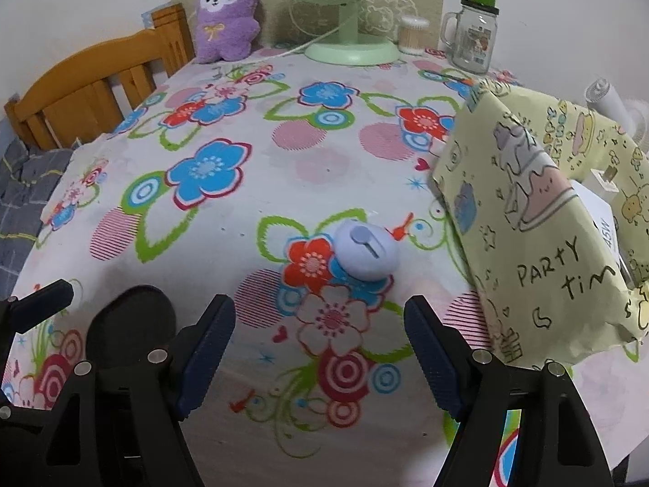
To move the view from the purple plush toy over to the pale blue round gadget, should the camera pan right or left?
right
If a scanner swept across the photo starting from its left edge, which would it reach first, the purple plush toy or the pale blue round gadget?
the purple plush toy
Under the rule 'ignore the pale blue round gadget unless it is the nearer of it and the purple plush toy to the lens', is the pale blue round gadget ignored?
no
